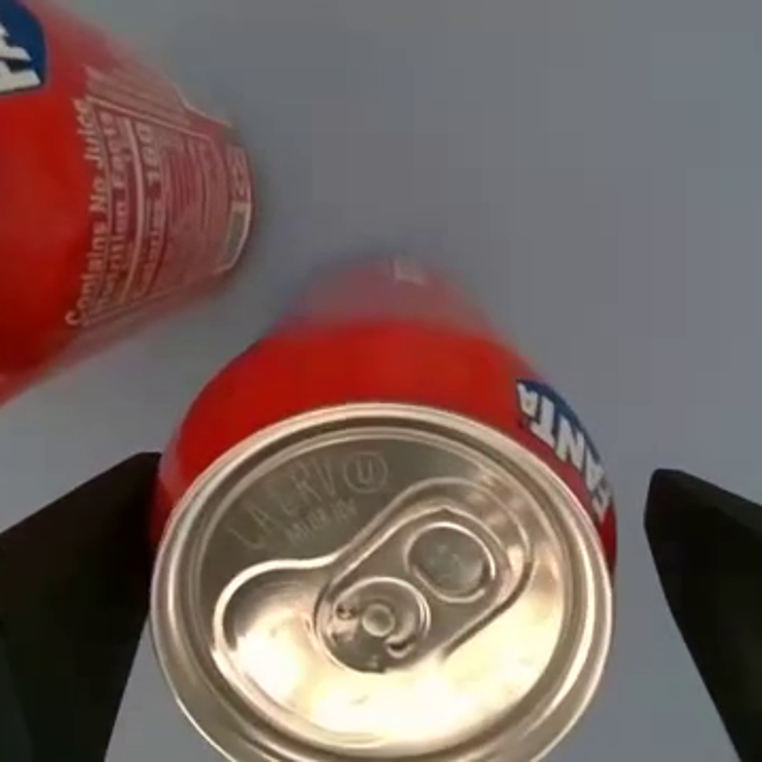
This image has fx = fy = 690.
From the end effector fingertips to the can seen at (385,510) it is 33 mm.
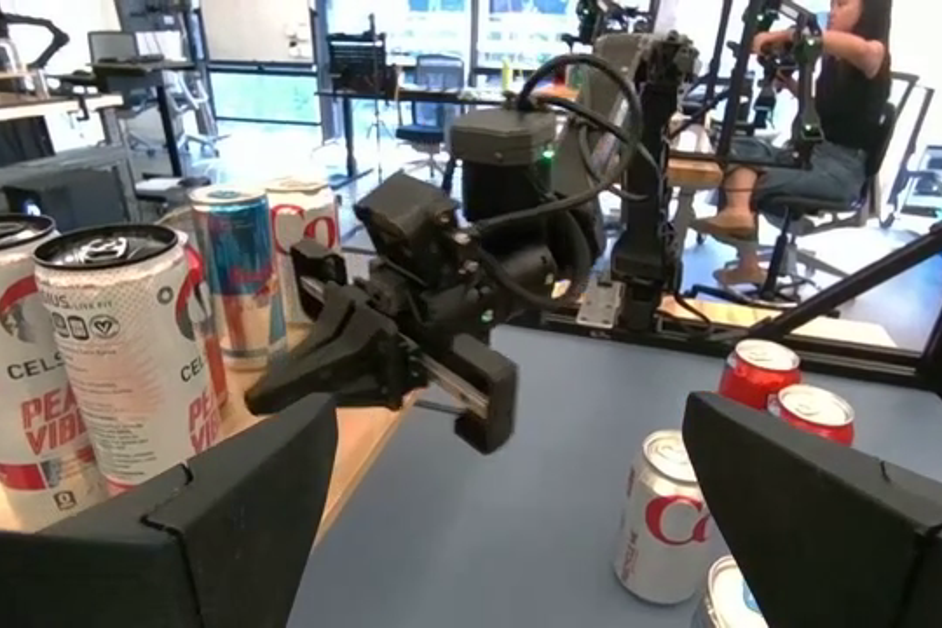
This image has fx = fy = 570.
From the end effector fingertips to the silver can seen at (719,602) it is 255 mm.
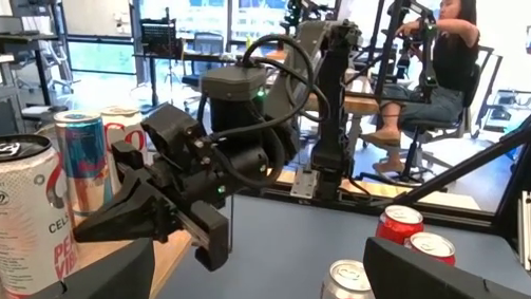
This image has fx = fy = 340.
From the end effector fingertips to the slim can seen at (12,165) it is 202 mm.
